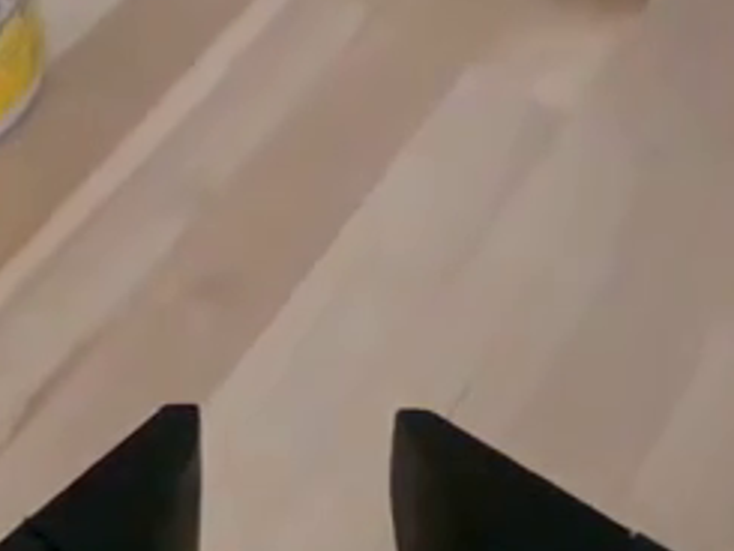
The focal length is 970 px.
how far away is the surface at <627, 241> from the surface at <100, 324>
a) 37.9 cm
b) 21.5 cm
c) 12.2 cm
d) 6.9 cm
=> b)
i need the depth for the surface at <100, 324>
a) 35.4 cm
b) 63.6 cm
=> a)
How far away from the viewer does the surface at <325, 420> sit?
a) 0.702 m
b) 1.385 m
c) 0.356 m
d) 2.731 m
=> c)
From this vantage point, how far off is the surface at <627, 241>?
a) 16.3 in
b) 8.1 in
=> a)
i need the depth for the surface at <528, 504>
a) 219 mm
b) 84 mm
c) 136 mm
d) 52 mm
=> b)
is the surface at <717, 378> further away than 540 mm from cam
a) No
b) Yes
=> a)
